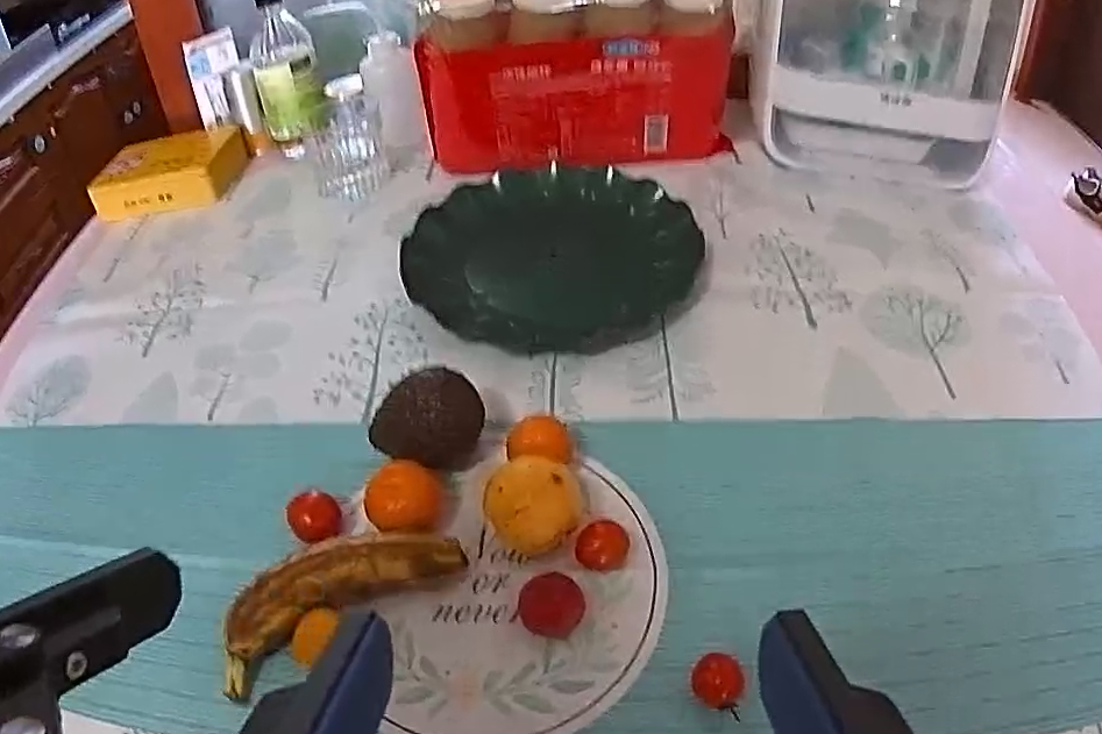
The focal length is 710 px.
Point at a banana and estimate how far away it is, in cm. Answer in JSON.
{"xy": [336, 571], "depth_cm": 36.2}
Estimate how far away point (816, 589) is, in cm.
37.9
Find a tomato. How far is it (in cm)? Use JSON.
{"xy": [317, 519], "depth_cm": 39.3}
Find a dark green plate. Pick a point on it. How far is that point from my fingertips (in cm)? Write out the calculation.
Where the fingertips would meet: pixel (581, 630), depth ≈ 12.9 cm
Dark green plate: pixel (562, 256), depth ≈ 56.5 cm
Forward = object depth - fingertip depth = 56.5 - 12.9 = 43.6 cm
Right of the fingertips ≈ -1.1 cm
Down from the fingertips ≈ -18.1 cm
Distance = √(forward² + right² + down²) = √(43.6² + (-1.1)² + (-18.1)²) = 47.2 cm
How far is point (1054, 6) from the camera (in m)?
2.189
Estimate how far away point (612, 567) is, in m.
0.386
